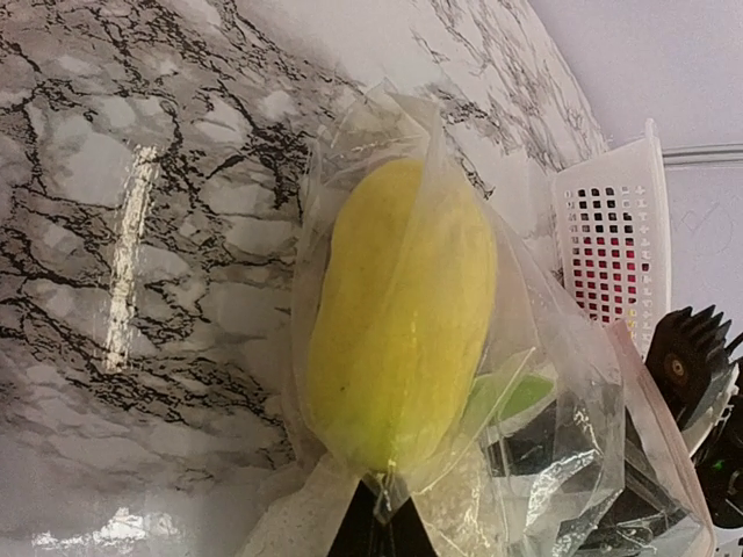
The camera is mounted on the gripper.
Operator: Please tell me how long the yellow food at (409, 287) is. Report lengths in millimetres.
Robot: 66
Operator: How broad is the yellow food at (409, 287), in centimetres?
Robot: 4.1
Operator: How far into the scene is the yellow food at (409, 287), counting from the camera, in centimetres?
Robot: 8.7
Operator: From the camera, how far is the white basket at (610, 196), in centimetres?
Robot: 27.7
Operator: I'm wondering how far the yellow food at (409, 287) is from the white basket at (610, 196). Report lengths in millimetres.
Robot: 274
